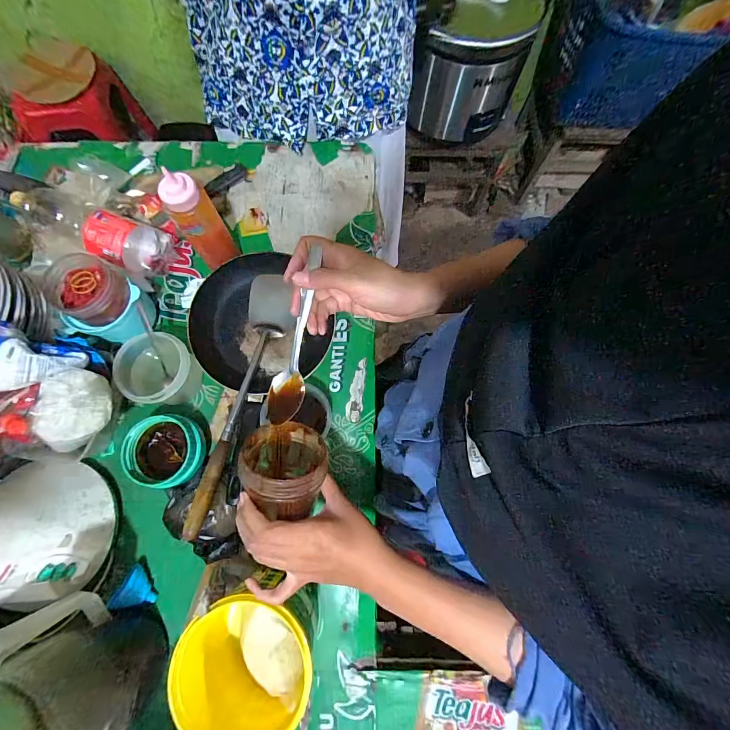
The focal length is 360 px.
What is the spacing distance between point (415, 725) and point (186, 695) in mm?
296

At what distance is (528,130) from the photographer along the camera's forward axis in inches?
53.90

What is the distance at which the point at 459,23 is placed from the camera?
96.7 cm

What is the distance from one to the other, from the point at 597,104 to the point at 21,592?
173.4 cm

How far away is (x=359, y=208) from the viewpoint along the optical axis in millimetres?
676

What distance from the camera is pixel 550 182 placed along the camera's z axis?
62.09 inches

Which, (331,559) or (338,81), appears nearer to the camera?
(331,559)

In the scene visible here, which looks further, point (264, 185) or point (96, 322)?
point (264, 185)

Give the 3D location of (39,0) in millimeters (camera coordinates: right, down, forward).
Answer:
(-1008, -1129, 1078)

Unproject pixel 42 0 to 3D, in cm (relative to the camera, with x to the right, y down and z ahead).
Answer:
(-100.2, -112.9, 107.9)

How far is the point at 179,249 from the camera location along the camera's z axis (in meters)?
0.649

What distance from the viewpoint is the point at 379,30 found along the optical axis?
23.14 inches

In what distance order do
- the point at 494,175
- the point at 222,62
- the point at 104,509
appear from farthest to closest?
the point at 494,175 > the point at 222,62 > the point at 104,509

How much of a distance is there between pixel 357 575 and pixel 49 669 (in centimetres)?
34.5

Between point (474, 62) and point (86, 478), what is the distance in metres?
1.313

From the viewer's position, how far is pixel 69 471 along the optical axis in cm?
50.0

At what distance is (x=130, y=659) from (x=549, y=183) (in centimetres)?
194.9

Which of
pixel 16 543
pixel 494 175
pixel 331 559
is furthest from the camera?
pixel 494 175

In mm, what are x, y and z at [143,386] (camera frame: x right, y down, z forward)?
(-335, 31, 533)

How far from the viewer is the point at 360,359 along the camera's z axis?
0.609 metres

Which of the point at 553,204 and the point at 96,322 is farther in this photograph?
the point at 553,204

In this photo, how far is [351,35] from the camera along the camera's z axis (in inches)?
22.51

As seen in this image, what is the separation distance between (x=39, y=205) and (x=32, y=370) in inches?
13.72
